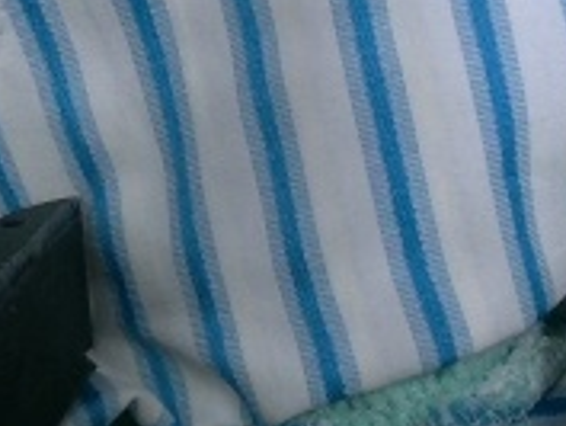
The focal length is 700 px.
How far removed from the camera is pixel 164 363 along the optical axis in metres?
0.093

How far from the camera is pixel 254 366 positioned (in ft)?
0.293

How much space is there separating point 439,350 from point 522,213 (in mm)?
20

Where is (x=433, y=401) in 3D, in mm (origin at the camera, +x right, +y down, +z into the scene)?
(19, 24, 89)

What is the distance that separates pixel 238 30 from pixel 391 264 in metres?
0.034

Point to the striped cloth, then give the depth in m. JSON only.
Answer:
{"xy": [362, 136], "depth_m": 0.085}

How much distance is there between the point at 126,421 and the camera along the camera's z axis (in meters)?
0.095

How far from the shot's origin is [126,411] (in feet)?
0.308

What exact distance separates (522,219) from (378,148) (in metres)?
0.020

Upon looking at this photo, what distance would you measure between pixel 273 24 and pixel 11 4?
1.31 inches

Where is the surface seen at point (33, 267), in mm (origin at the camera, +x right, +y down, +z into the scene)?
(-27, 6, 76)

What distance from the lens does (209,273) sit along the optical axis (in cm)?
9.0

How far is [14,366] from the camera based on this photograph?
71mm

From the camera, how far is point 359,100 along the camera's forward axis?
8.5 centimetres

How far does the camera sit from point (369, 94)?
0.278 feet
